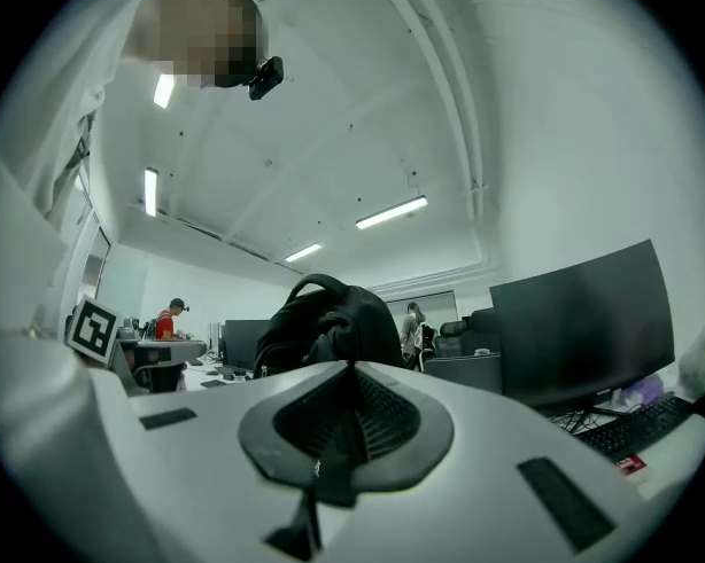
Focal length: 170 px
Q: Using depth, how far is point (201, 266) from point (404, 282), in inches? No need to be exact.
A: 183 in
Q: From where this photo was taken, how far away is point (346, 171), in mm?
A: 2350 mm
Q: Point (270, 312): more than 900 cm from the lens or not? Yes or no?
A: no
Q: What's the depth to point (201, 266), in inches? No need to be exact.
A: 134 in
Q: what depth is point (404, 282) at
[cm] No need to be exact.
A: 325 cm
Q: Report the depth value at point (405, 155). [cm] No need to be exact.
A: 205 cm
